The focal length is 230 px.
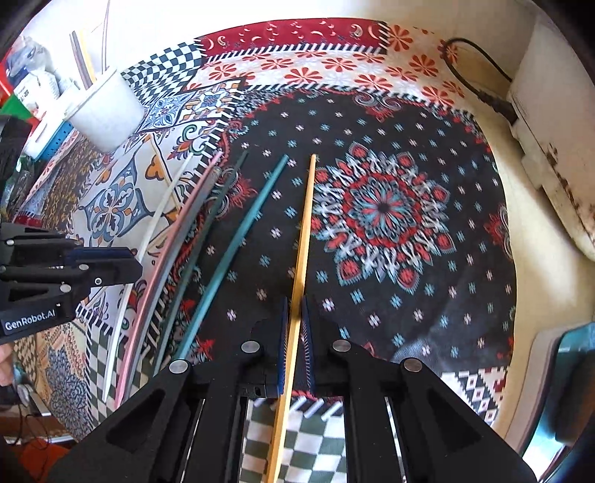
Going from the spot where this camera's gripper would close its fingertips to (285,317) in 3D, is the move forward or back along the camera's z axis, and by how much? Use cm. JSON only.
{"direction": "back", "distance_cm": 3.0}

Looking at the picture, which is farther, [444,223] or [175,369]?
[444,223]

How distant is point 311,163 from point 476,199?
0.13m

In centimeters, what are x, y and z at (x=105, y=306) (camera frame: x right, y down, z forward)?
(-16.0, 5.3, 14.5)

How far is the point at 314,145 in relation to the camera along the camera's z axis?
0.528 ft

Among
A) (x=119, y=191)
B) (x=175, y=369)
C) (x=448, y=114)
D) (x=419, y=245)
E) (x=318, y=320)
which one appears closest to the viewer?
(x=175, y=369)

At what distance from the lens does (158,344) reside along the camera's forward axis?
0.13 m

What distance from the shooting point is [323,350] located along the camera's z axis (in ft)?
0.25

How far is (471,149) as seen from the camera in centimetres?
14.3

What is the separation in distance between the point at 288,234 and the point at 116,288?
0.15 m

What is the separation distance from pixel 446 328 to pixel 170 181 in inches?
9.09

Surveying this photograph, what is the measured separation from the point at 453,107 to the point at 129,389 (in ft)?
1.29

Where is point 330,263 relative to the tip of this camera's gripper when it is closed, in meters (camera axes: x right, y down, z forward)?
(0.022, -0.026, 0.003)

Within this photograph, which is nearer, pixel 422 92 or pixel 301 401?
pixel 301 401

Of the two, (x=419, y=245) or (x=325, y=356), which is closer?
(x=325, y=356)

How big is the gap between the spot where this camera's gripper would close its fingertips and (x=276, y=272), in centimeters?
2.4

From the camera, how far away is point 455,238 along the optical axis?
12.4 centimetres

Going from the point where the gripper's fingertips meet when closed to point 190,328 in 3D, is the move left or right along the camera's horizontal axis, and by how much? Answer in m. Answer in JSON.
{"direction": "left", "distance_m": 0.063}

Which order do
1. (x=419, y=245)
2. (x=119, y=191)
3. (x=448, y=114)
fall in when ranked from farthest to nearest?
(x=119, y=191) > (x=448, y=114) > (x=419, y=245)

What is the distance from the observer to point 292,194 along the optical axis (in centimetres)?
15.0

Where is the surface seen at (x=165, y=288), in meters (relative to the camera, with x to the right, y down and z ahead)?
(-0.088, 0.030, 0.141)

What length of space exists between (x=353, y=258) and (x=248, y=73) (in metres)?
0.24

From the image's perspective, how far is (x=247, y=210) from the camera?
15.1 centimetres

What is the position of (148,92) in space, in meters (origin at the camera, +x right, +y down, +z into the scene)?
(-0.221, -0.236, 0.244)

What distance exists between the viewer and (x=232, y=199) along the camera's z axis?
15.5 cm

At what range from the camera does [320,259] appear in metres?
0.13

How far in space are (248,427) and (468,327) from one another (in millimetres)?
150
